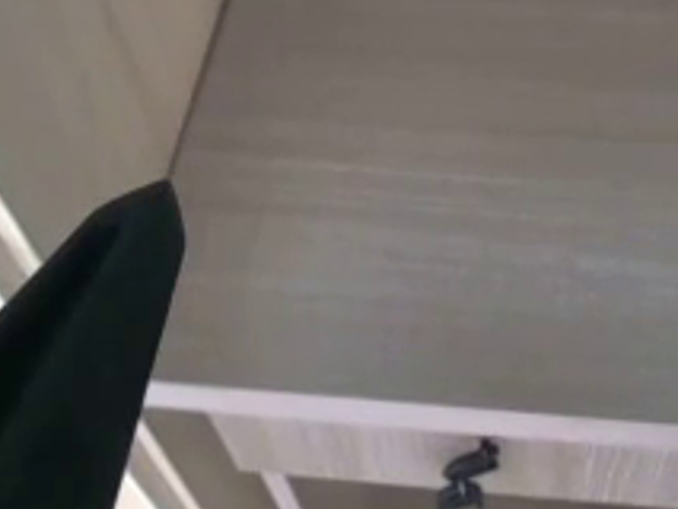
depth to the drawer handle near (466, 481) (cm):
51.1
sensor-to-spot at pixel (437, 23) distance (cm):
60.2
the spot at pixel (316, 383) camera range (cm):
48.2
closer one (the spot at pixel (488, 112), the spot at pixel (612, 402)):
spot at pixel (612, 402)
